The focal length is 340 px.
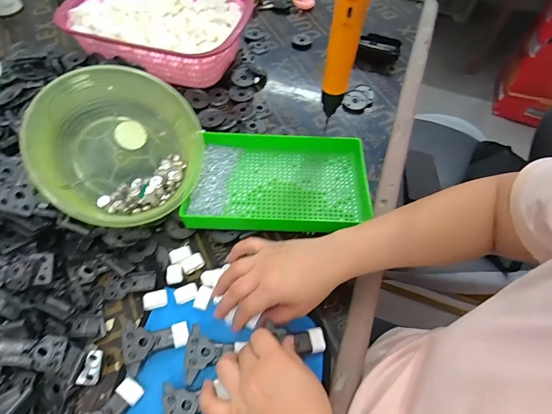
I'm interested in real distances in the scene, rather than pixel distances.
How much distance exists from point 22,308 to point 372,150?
50.1 cm

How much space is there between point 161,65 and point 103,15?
5.37 inches

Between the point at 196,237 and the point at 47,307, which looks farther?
the point at 196,237

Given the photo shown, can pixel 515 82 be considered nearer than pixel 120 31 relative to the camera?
No

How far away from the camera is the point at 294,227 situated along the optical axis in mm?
442

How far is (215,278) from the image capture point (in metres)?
0.42

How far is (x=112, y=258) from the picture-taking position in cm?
42.3

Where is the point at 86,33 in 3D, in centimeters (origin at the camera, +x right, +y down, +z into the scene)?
(-30.0, -27.5, 54.4)

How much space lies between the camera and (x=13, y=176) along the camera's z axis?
0.39 metres

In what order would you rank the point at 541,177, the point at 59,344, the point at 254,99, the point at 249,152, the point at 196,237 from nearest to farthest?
1. the point at 541,177
2. the point at 59,344
3. the point at 196,237
4. the point at 249,152
5. the point at 254,99

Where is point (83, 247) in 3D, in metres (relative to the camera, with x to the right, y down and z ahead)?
(-0.239, 0.051, 0.427)

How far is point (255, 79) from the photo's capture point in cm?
62.4

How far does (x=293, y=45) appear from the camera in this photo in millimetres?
687

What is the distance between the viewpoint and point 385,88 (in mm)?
623

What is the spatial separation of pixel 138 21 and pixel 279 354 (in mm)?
582

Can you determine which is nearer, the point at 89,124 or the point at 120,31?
the point at 89,124

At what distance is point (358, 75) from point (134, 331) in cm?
56.9

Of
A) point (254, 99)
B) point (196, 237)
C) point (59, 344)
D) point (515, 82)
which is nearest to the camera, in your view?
point (59, 344)

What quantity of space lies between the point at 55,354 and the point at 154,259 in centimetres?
13.8

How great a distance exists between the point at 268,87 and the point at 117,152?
0.29 metres

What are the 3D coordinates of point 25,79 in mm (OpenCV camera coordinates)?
(-374, -190, 512)

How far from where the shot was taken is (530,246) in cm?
29.8

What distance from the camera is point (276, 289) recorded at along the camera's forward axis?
0.35 meters
